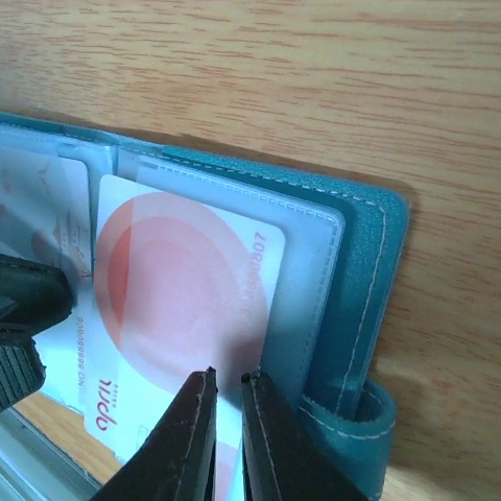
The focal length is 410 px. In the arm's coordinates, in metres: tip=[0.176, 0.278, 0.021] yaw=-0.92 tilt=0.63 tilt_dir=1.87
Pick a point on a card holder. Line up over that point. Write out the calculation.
Card holder: at (347, 411)
Where the gripper would land: (235, 387)
Error right in the image ~ 0.025 m
Error up in the image ~ 0.001 m
Image right, in the arm's axes = (cos(yaw), sin(yaw)) = (cos(-0.92), sin(-0.92)) = (0.606, -0.796)
Image up, in the arm's axes = (-sin(yaw), cos(yaw)) = (0.796, 0.606)
Move = error right * image right + error up * image up = 0.025 * (0.606, -0.796) + 0.001 * (0.796, 0.606) = (0.016, -0.019) m
New position = tip + move = (0.176, 0.278) + (0.016, -0.019) = (0.192, 0.259) m
Distance to move = sqrt(0.016**2 + (-0.019)**2) = 0.025 m
Lined up before moving (within 0.02 m)? 0.025 >= 0.02, so no
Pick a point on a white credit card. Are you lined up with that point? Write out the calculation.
White credit card: at (186, 268)
Where the gripper would land: (235, 387)
Error right in the image ~ -0.014 m
Error up in the image ~ 0.027 m
Image right, in the arm's axes = (cos(yaw), sin(yaw)) = (cos(-0.92), sin(-0.92)) = (0.606, -0.796)
Image up, in the arm's axes = (-sin(yaw), cos(yaw)) = (0.796, 0.606)
Move = error right * image right + error up * image up = -0.014 * (0.606, -0.796) + 0.027 * (0.796, 0.606) = (0.013, 0.028) m
New position = tip + move = (0.176, 0.278) + (0.013, 0.028) = (0.189, 0.306) m
Distance to move = sqrt(0.013**2 + 0.028**2) = 0.031 m
Lined up (within 0.02 m)? 0.031 >= 0.02, so no
